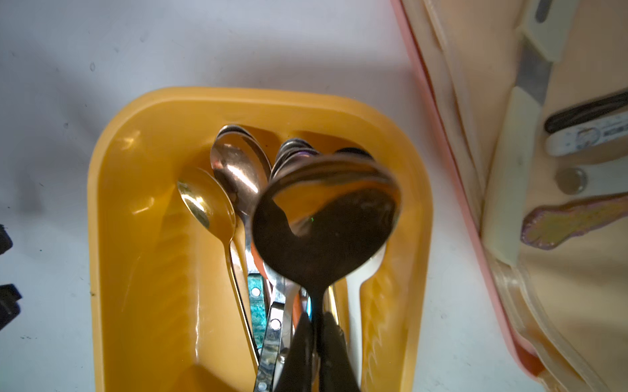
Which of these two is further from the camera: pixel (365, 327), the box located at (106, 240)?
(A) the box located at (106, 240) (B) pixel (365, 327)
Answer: B
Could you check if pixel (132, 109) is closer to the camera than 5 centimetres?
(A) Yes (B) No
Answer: B
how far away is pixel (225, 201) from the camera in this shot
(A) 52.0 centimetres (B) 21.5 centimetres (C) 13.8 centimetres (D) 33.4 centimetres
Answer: C
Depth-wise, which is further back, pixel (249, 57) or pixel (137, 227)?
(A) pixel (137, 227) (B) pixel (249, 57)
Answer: B
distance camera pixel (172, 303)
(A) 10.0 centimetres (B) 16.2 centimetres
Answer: B
